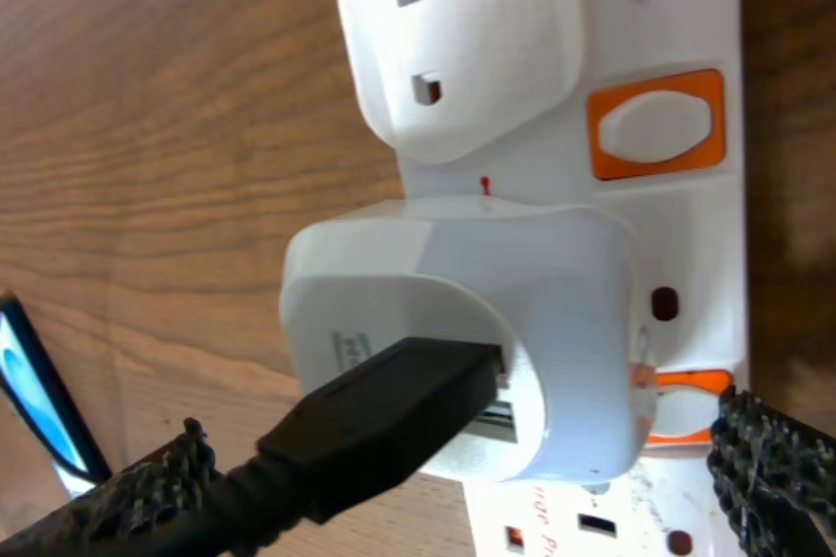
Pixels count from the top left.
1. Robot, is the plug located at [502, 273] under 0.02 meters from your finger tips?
nope
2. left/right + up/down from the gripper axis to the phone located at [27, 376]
left: 0.288 meters / down: 0.132 meters
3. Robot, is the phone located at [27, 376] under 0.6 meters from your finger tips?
yep
